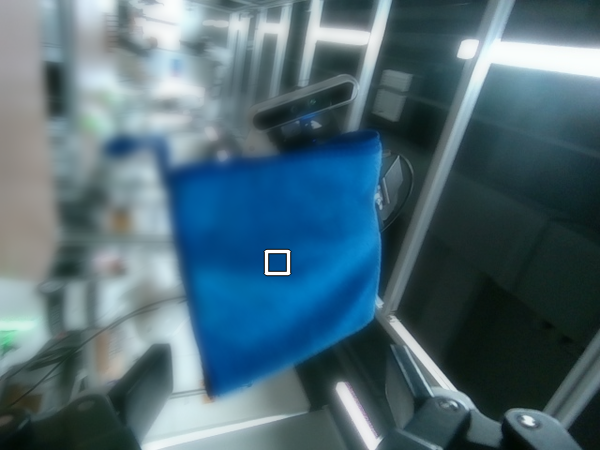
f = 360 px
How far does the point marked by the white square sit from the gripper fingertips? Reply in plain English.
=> Roughly 6.9 centimetres.
